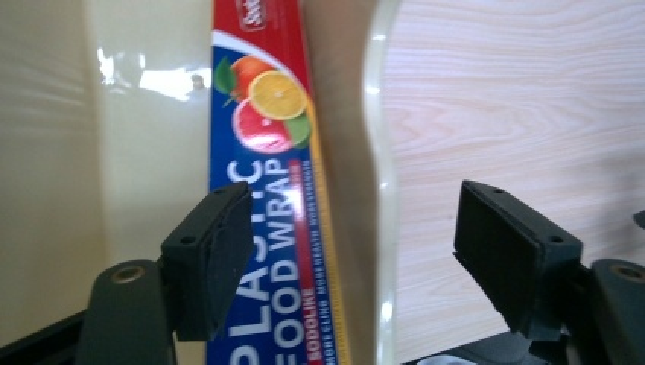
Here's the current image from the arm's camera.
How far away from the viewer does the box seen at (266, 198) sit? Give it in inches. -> 5.8 inches
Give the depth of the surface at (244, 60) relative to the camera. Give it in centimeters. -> 16.9 centimeters
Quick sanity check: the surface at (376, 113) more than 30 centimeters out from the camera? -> No
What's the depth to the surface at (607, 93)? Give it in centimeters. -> 38.8 centimeters
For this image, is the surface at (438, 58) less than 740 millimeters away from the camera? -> Yes
